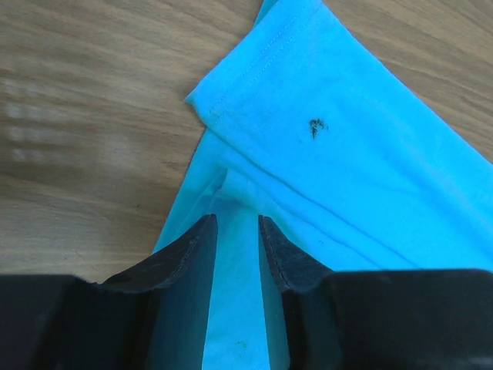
The forward distance from the fingertips along the tool axis to the cloth @ (317, 142) is 5.4cm.
The left/right displacement of the cloth @ (317, 142) relative to the tool tip is 4.8cm to the right.
